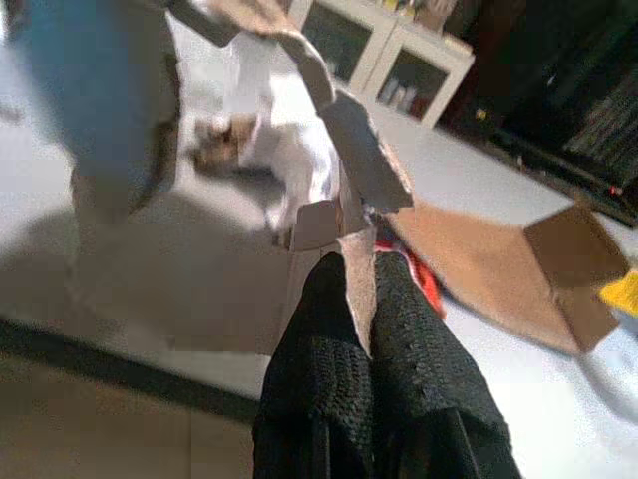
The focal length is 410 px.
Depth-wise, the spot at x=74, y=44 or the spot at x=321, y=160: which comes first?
the spot at x=74, y=44

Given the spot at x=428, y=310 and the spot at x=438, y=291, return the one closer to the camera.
the spot at x=428, y=310

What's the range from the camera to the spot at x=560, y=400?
about 20.1 cm

